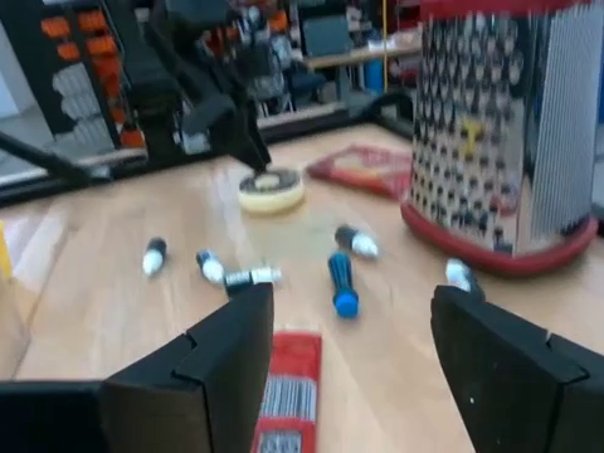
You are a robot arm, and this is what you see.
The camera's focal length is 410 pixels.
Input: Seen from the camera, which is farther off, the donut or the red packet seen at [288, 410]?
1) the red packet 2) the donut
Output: 2) the donut
